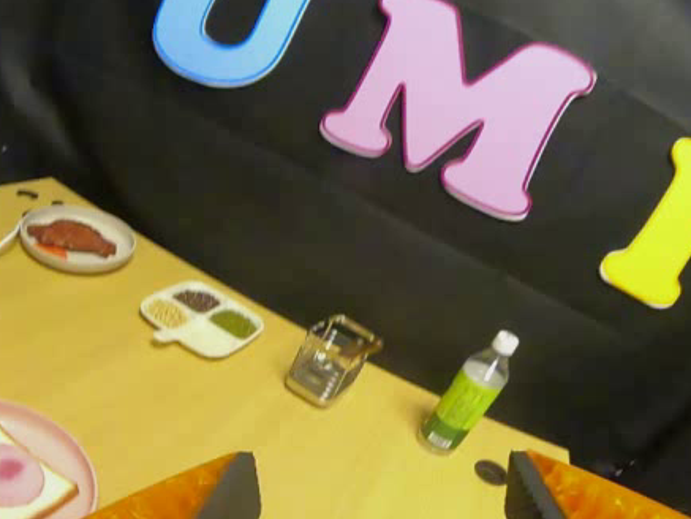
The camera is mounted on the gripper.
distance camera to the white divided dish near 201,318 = 28.1 in
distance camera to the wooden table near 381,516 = 19.4 in
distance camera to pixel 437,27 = 27.5 in
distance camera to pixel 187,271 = 34.1 in
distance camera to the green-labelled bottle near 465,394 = 23.8 in
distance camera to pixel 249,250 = 35.1 in
